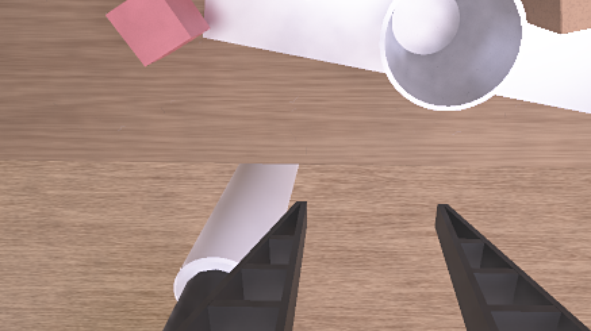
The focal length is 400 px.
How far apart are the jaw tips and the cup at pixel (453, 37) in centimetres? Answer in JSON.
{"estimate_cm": 22.7}
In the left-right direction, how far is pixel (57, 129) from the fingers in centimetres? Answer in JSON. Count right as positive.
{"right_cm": -26.7}
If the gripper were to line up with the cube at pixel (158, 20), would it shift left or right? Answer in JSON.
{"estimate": "left"}
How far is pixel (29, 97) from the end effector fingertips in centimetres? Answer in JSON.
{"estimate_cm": 36.2}
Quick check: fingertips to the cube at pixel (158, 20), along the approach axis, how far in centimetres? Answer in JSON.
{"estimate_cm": 17.7}
